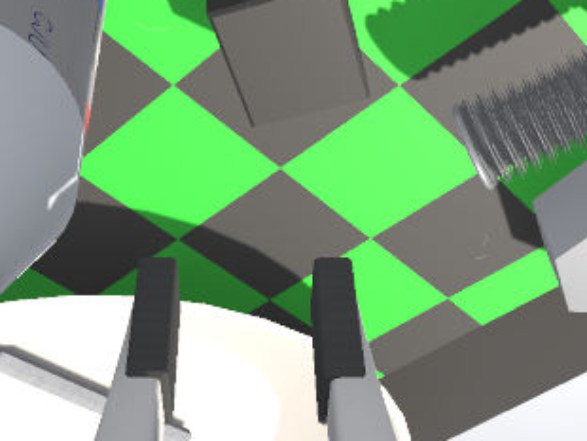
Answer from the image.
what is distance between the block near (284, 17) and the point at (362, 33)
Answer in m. 0.041 metres
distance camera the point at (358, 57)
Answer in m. 0.162 metres
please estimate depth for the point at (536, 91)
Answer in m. 0.175 metres
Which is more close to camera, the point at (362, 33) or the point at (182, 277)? the point at (362, 33)
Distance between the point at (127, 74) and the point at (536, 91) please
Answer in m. 0.087 metres
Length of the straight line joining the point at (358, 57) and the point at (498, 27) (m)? 0.046 metres
